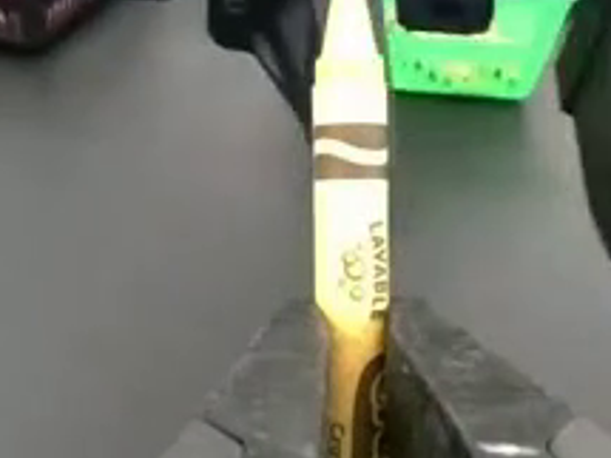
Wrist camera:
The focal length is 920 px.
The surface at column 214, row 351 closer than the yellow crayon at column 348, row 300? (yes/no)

no

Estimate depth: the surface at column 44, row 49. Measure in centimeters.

43.9

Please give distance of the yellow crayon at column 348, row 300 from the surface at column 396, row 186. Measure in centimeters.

25.4

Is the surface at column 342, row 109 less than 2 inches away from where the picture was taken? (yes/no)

no

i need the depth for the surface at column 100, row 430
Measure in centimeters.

24.0

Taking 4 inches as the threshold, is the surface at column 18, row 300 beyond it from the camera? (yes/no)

yes

